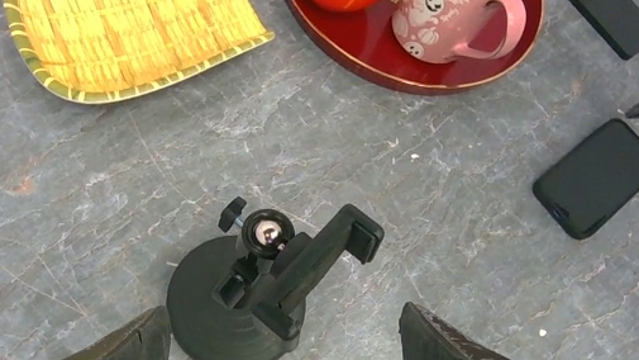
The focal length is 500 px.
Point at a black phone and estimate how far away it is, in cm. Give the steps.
Location: (594, 180)
Endpoints: (572, 151), (621, 205)
Size in pixels = √((621 - 572)² + (205 - 151)²) = 73 px
Actual size ≈ 7.4 cm
Distance from the camera = focal length × actual size / size in pixels = 500 × 7.4 / 73 = 50.7 cm
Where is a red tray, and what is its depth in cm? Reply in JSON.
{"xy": [357, 38], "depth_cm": 50.4}
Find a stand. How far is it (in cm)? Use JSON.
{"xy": [239, 288], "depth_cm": 26.6}
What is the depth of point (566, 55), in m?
0.562
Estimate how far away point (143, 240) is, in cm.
41.1
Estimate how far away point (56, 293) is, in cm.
38.6
